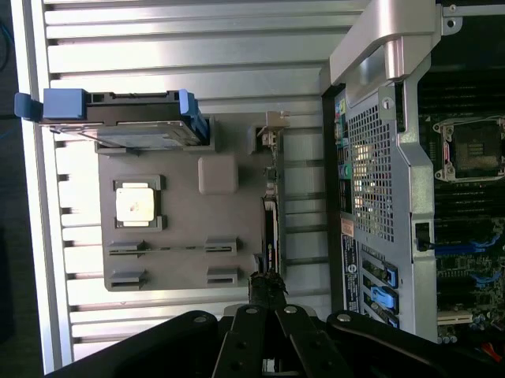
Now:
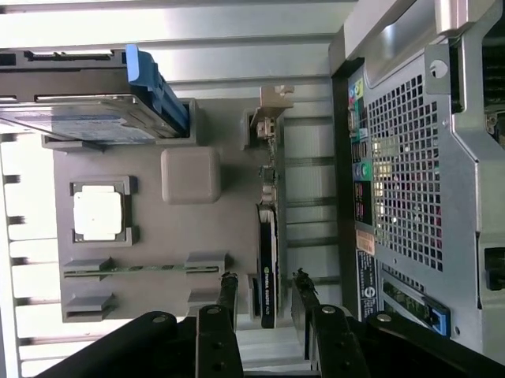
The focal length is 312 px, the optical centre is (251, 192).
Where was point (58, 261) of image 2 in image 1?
[102, 243]
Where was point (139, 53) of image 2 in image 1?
[188, 94]
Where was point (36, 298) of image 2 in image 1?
[81, 274]
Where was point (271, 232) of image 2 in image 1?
[273, 218]
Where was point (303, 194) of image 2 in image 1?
[299, 190]
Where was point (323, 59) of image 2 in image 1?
[315, 81]
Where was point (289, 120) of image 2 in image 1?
[287, 130]
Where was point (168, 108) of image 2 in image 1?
[198, 125]
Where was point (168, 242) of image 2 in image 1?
[190, 228]
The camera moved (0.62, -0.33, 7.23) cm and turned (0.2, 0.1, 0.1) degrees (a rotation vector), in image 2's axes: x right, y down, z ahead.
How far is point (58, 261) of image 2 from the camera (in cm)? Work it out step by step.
Match in image 1: (102, 243)
Lens distortion: small
Without the rotation = (102, 243) rotated by (-0.2, -0.1, -0.1) degrees = (101, 244)
Disparity in x = 101 - 58 = 43 px
Pixels from centre = 101 - 251 = -150 px
Depth = (focal length * move right - pixels from centre * move ahead) / disparity = (312 * 0.62 - (-150) * 7.23) / 43 = (193.44 - (-1084.5)) / 43 = 1277.94 / 43 = 29.7 cm
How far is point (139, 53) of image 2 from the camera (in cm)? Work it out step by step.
Match in image 1: (188, 94)
Lens distortion: small
Without the rotation = (188, 94) rotated by (-0.2, -0.1, -0.1) degrees = (187, 95)
Disparity in x = 187 - 139 = 48 px
Pixels from centre = 187 - 251 = -64 px
Depth = (focal length * move right - pixels from centre * move ahead) / disparity = (312 * 0.62 - (-64) * 7.23) / 48 = (193.44 - (-462.72)) / 48 = 656.16 / 48 = 13.7 cm
